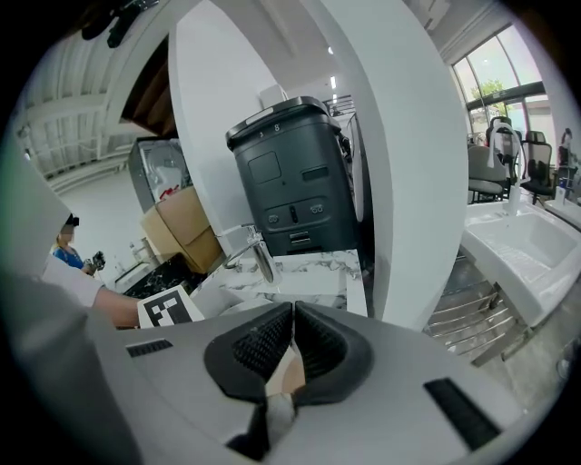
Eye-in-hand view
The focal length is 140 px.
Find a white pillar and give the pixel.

(x=399, y=135)

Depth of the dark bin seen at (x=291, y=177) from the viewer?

60.8 cm

